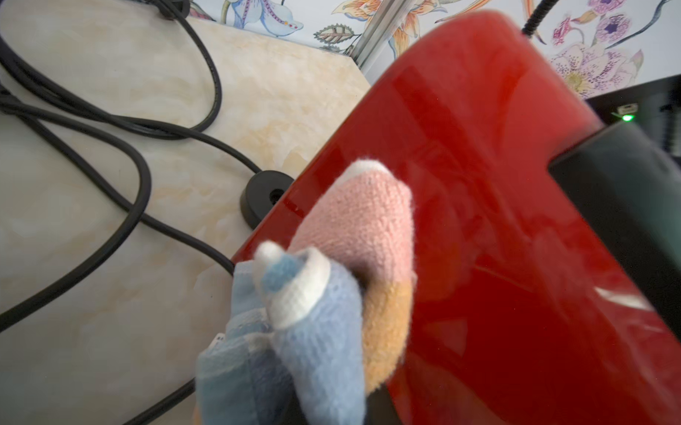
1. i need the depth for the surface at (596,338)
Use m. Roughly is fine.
0.09
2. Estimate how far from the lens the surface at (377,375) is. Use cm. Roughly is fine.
7
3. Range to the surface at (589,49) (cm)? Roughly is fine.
36
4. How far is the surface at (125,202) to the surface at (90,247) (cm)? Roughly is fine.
3
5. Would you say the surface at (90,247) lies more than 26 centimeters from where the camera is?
no
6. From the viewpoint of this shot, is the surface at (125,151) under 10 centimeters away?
no
